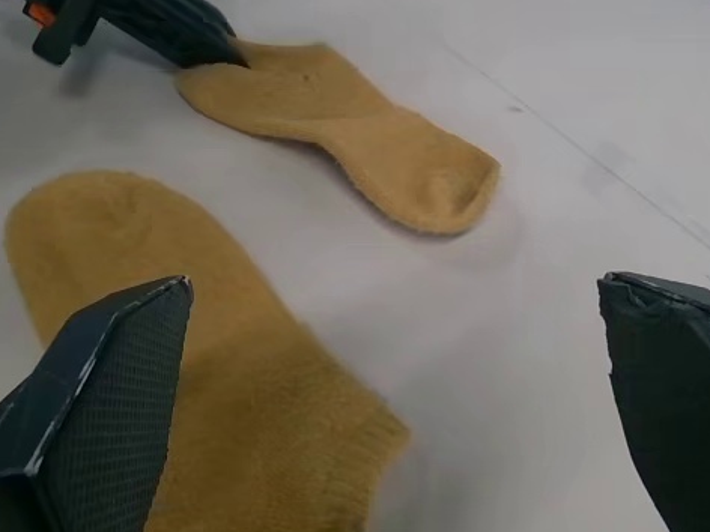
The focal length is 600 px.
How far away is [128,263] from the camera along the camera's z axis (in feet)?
0.641

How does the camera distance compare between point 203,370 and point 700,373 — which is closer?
point 700,373

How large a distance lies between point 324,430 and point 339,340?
0.132 ft

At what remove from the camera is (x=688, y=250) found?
29.5 centimetres

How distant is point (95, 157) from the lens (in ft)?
0.760

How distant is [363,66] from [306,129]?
0.265 feet

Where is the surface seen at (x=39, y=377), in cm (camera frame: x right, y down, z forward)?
(-3.5, 1.3, 6.6)

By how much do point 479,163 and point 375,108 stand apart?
0.059 metres

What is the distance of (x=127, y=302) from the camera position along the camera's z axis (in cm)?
8.1

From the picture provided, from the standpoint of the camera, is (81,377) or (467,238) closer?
(81,377)

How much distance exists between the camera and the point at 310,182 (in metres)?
0.256

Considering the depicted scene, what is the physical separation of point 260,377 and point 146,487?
104 mm

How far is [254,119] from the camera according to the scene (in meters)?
0.268

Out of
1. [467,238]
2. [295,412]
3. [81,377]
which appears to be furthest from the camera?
[467,238]

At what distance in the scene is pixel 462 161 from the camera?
28.8 cm

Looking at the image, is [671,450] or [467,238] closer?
[671,450]

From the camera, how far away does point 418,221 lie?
254 millimetres

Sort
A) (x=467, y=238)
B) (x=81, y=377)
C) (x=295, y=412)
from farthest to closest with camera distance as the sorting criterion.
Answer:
(x=467, y=238) → (x=295, y=412) → (x=81, y=377)

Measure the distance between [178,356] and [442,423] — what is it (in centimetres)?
12.2

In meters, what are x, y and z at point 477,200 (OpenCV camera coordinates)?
(0.056, -0.030, 0.273)

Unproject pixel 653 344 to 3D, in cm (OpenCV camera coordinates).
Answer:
(4.1, 1.1, 8.3)

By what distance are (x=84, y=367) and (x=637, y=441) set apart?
7.6 cm

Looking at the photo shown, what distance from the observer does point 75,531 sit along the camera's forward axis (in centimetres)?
6.2
